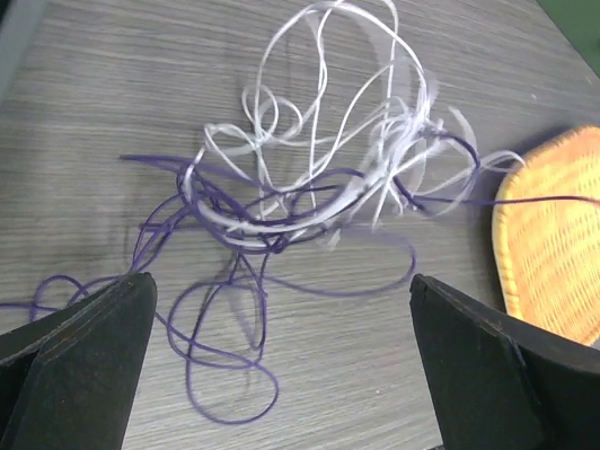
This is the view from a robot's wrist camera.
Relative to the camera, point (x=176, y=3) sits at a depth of 23 cm.
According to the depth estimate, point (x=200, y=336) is 24 cm from the camera.
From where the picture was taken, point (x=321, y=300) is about 28 cm away.
